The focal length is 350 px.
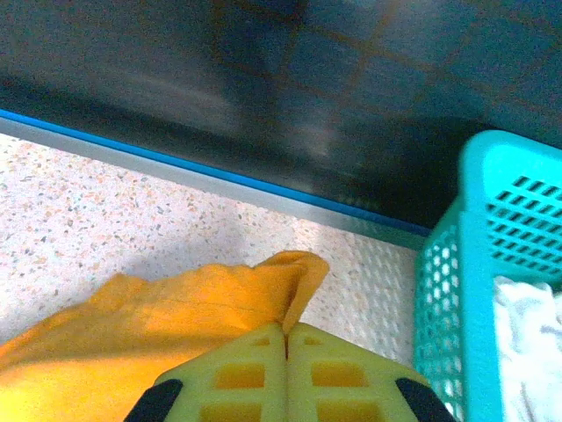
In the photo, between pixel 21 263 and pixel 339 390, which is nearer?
pixel 339 390

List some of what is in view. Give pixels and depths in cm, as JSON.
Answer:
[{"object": "teal basket", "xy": [505, 265], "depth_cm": 27.2}]

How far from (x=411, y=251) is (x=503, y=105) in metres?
0.128

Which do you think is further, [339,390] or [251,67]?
[251,67]

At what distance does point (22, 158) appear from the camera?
0.754ft

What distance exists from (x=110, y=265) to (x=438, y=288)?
20.5cm

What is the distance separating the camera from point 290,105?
0.686 ft

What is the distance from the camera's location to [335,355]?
72 millimetres

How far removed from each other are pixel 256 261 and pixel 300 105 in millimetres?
108

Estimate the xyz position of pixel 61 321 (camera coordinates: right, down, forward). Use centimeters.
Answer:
(-12.4, 6.0, 19.1)

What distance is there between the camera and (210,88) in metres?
0.207

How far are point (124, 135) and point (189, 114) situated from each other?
65 millimetres

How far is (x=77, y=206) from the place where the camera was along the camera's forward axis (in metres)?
0.226

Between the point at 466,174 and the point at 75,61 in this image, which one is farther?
the point at 75,61

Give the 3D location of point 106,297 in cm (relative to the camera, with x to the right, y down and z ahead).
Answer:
(-10.3, 4.9, 20.0)

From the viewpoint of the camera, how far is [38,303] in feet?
0.647

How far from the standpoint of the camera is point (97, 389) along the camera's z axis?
175 mm

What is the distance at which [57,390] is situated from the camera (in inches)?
6.77
